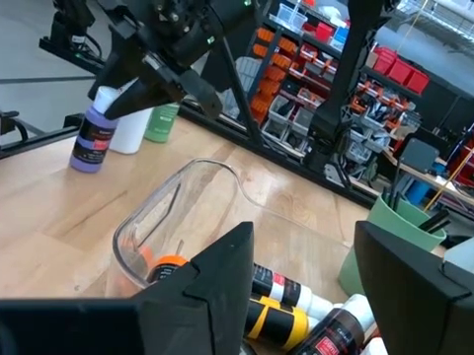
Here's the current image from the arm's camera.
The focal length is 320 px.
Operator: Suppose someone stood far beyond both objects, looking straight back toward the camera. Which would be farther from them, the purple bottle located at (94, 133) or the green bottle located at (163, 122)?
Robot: The purple bottle.
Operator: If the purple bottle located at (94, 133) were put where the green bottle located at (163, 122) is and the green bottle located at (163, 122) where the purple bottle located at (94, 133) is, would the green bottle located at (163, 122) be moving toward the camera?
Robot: Yes.
